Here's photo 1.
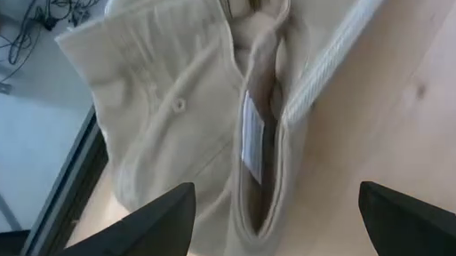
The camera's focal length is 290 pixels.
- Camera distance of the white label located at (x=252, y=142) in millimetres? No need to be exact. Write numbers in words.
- One hundred thirteen millimetres.
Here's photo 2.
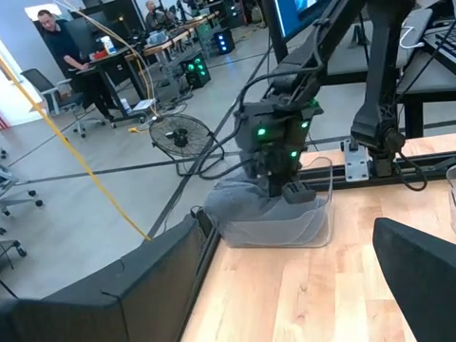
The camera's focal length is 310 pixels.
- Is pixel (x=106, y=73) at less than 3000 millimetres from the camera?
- No.
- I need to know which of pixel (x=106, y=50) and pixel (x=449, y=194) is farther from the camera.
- Pixel (x=106, y=50).
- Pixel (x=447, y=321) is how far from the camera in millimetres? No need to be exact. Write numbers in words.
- Sixty-six millimetres.
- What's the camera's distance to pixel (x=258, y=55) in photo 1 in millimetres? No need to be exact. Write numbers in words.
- One hundred thirty-one millimetres.
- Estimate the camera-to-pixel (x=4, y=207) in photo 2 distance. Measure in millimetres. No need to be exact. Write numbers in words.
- Three thousand three hundred eighty-seven millimetres.
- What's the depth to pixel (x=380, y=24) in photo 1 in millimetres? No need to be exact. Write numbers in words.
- One hundred forty-eight millimetres.
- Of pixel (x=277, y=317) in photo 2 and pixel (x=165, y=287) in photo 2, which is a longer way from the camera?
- Pixel (x=277, y=317) in photo 2.
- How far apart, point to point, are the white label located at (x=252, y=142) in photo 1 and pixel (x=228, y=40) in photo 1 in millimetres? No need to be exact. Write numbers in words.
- Eighty millimetres.
